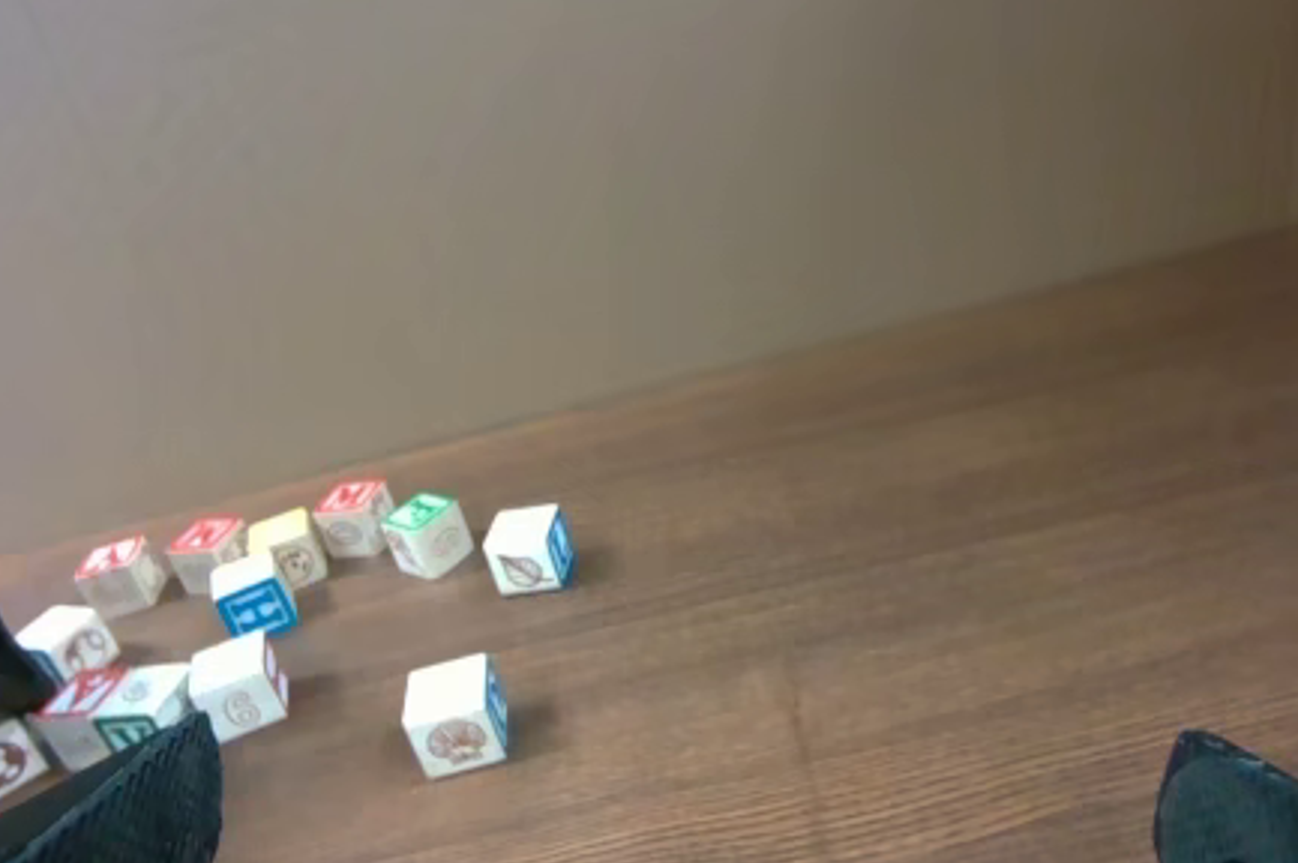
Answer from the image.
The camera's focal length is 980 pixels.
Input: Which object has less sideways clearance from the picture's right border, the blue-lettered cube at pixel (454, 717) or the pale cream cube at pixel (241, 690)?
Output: the blue-lettered cube
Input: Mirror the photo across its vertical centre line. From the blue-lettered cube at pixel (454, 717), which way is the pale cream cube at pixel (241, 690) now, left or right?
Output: right
